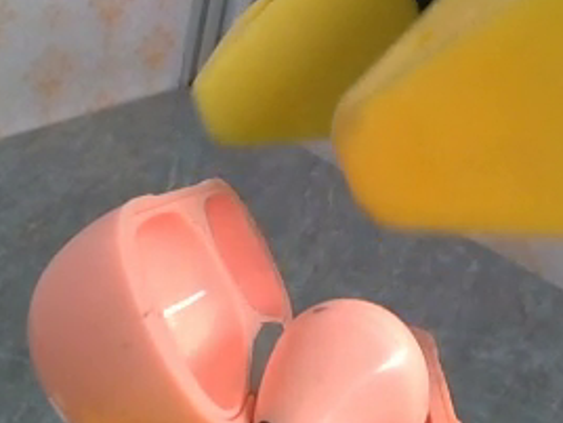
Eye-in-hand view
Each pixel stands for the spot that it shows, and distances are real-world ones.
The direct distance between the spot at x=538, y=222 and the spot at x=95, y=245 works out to 5 cm.
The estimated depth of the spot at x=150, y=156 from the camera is 77 cm.
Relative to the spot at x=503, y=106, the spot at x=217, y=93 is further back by 9 cm.
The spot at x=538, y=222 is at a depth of 9 cm.
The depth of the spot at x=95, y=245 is 7 cm.
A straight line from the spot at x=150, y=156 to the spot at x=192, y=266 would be 70 cm long.
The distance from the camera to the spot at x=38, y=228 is 64 cm.
